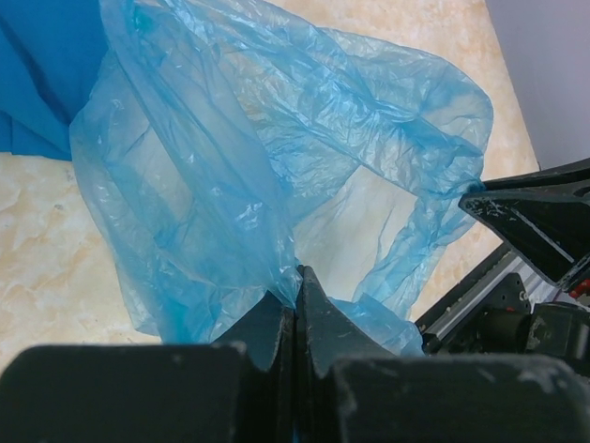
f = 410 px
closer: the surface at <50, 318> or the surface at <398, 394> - The surface at <398, 394>
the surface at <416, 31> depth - 51.3cm
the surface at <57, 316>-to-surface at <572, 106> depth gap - 31.3cm
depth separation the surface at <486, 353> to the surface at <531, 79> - 12.3cm
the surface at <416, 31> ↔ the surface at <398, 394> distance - 56.4cm
